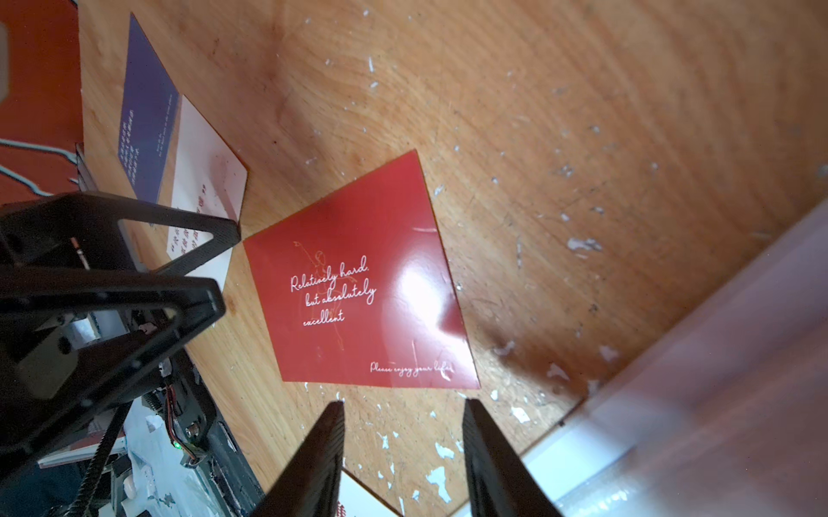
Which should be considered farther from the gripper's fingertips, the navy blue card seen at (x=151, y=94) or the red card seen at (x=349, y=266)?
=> the navy blue card
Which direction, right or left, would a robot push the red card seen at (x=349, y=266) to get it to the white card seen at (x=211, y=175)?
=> left
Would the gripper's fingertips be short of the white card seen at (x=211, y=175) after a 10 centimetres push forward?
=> yes
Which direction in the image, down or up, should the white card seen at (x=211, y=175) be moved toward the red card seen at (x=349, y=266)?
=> down
